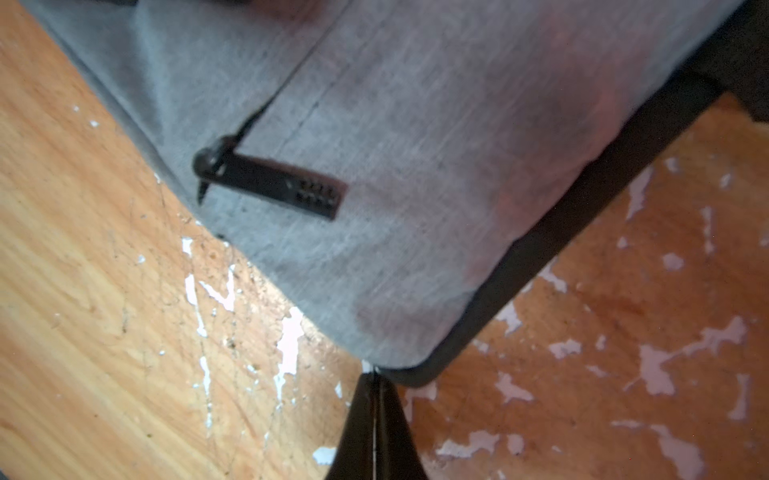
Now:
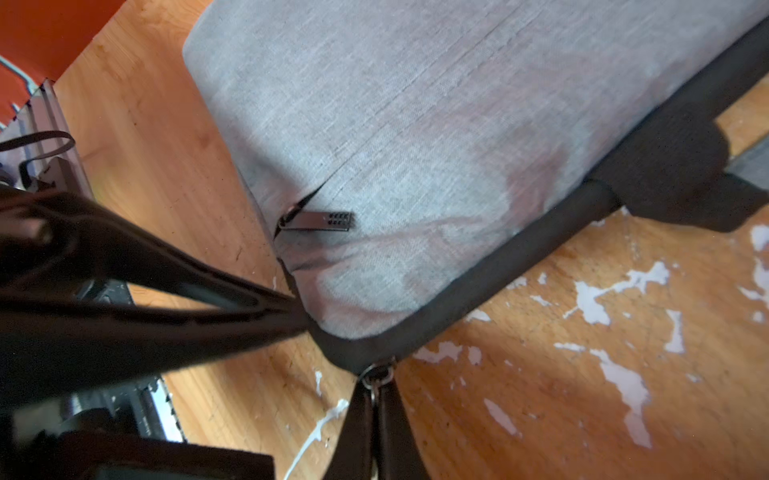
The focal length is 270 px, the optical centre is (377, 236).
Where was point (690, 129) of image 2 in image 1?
out of view
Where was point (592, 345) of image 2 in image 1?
[652, 420]
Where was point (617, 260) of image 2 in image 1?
[692, 315]
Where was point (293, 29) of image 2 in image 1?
out of view
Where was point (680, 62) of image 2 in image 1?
out of view
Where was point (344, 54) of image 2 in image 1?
out of view
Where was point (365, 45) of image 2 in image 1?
out of view
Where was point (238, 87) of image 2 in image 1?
out of view
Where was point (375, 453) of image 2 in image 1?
on the gripper
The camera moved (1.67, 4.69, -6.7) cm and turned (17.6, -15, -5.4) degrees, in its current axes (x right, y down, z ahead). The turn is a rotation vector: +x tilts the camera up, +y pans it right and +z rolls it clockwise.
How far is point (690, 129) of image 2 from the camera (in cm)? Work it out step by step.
Same point in image 1: out of view, so can't triangulate
Estimated depth ≈ 9.4 cm
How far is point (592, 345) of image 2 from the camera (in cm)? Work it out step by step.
Same point in image 1: (652, 420)
Lens distortion: small, but non-square pixels can throw off triangulation
Estimated depth ≈ 10.9 cm
